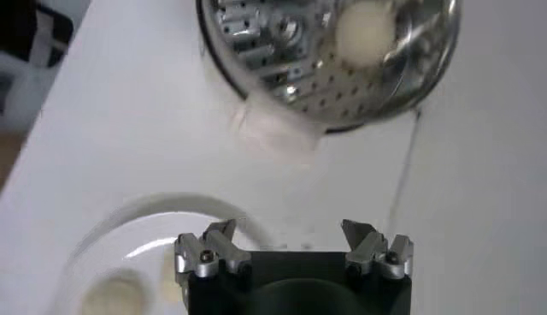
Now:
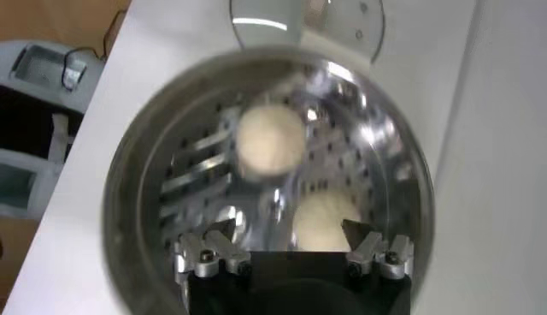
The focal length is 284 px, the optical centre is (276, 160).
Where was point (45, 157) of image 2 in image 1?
[26, 58]
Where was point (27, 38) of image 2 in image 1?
out of view
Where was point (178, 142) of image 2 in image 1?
out of view
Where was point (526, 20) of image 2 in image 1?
out of view
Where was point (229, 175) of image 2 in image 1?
out of view
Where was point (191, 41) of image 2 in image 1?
out of view
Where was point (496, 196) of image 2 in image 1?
[479, 91]
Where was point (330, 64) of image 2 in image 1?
out of view
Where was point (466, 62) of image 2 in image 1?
out of view
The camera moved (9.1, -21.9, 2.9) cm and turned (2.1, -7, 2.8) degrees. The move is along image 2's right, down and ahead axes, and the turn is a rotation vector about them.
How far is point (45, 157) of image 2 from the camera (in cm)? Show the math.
Same point in image 1: (26, 58)
Lens distortion: small
Without the rotation = (26, 58) rotated by (-2.1, 7, -2.8) degrees = (80, 89)
Parallax in y = 89 - 157 = -68 px
Pixels from centre = 89 - 160 = -71 px
Depth = (focal length * move down - pixels from centre * move ahead) / parallax = (284 * (-21.9) - (-71) * 2.9) / (-68) = (-6219.6 - (-205.9)) / (-68) = -6013.7 / (-68) = 88.4 cm
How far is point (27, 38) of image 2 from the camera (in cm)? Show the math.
Same point in image 1: out of view, so can't triangulate
Estimated depth ≈ 110.1 cm
